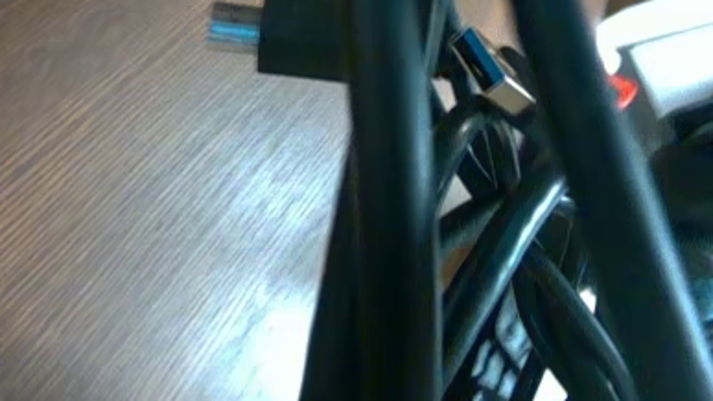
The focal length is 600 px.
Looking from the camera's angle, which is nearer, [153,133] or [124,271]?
[124,271]

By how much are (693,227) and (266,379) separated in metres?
0.26

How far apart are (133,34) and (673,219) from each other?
0.31m

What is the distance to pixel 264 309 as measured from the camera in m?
0.28

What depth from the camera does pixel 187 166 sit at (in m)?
0.26

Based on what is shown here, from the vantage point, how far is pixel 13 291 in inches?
7.92

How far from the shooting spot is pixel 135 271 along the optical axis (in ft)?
0.77

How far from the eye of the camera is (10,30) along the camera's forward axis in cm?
21.8

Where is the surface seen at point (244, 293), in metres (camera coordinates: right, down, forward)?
(-0.051, 0.042, 0.271)

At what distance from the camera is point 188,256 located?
253mm

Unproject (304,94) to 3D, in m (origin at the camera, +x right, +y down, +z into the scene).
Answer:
(-0.028, -0.057, 0.324)

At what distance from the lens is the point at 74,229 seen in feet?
0.72

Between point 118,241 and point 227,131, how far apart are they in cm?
7.6

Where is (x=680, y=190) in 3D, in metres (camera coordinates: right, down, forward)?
(0.193, -0.006, 0.353)

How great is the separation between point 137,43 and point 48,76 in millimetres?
43

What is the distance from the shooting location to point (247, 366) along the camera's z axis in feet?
0.87

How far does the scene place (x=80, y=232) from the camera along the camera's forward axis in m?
0.22

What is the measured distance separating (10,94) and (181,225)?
0.261ft

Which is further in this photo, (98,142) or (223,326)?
(223,326)

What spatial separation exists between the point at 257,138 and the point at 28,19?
0.354 feet
